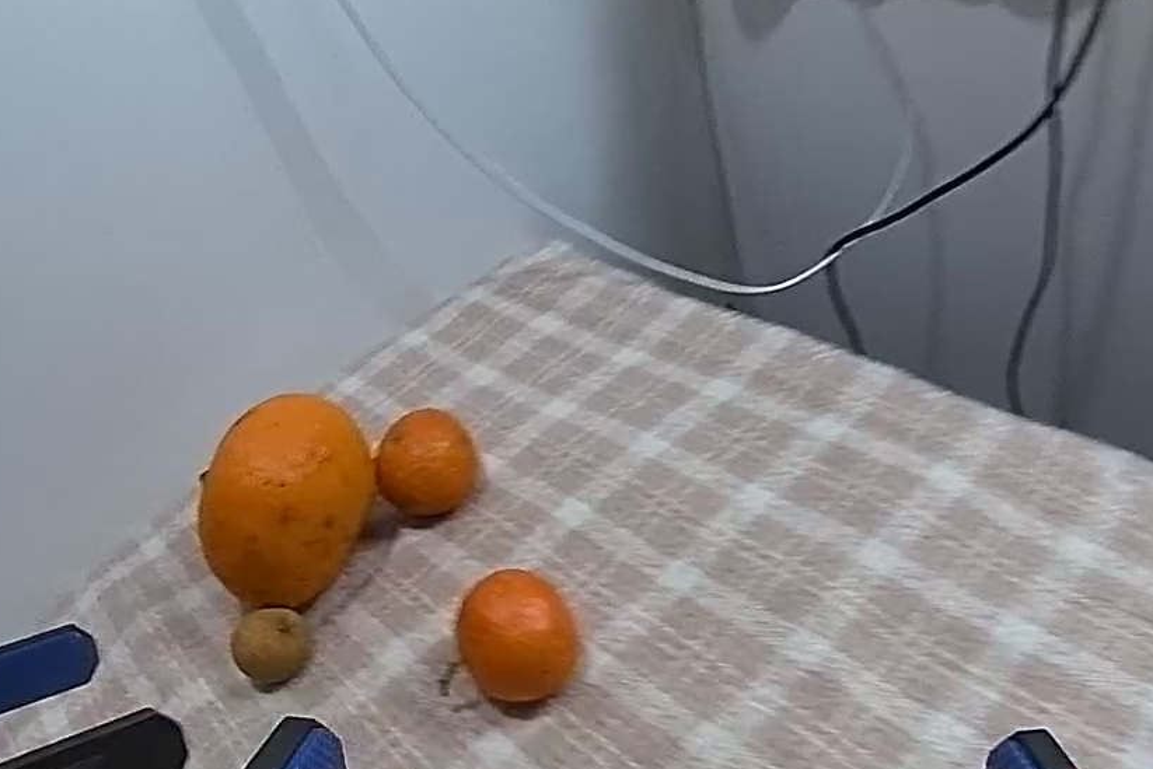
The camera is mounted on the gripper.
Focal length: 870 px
Query: Pick the bigger one in real life: the large orange at <289, 476> or the small orange fruit at <514, 621>.
Result: the large orange
Query: To bring the small orange fruit at <514, 621> to the small brown fruit at <273, 640>, should the robot move it toward the left or the right side of the image?
Result: left
Query: I'm trying to figure out the layout here. Is the large orange at <289, 476> on the left or the right of the small orange fruit at <514, 621> in the photo?
Result: left
Query: For the small orange fruit at <514, 621> to reach the large orange at <289, 476>, which vertical direction in the image does it need to move?
Result: up
Query: Tell me whether the large orange at <289, 476> needs to go down or up in the image to reach the small brown fruit at <273, 640>.
Result: down
